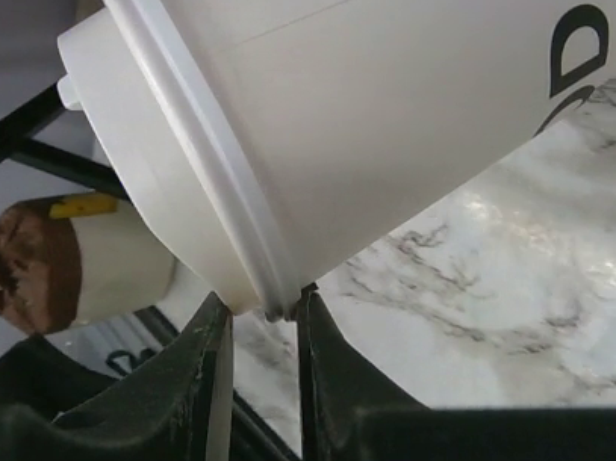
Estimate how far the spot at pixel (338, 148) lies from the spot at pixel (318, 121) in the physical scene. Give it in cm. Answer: 0.7 cm
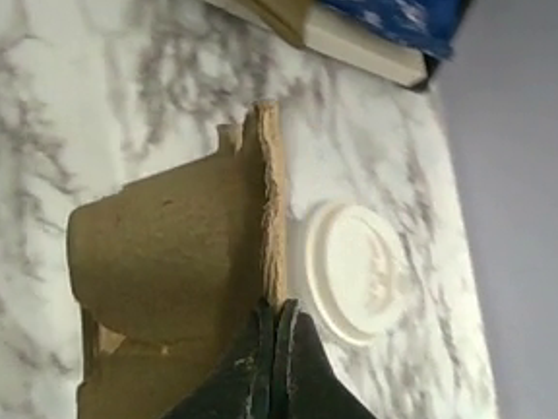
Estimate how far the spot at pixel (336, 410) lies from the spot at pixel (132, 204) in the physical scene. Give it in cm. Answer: 11.8 cm
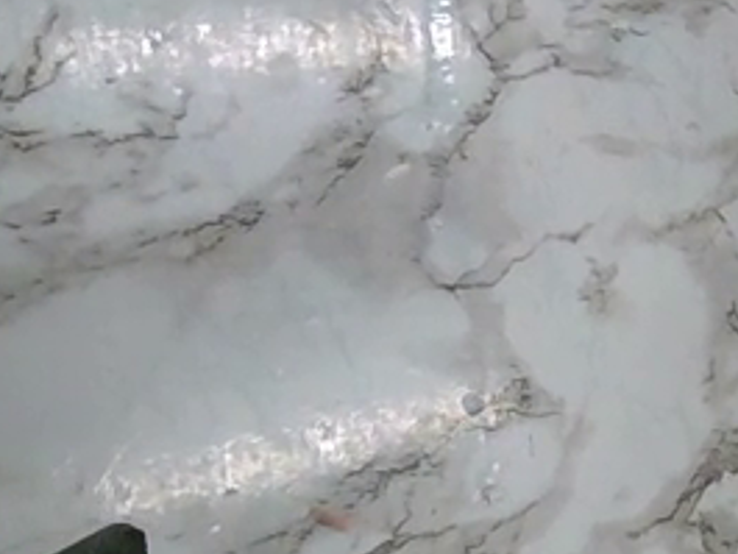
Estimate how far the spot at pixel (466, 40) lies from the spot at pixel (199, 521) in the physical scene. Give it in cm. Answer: 14.3 cm
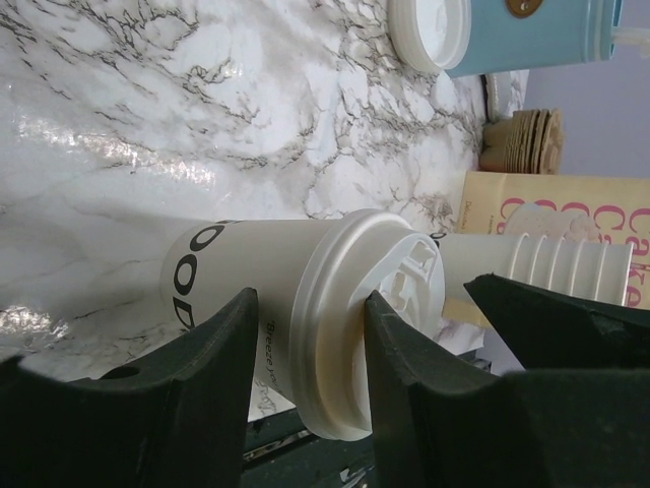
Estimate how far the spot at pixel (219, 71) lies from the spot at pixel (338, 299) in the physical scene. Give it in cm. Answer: 15.3 cm
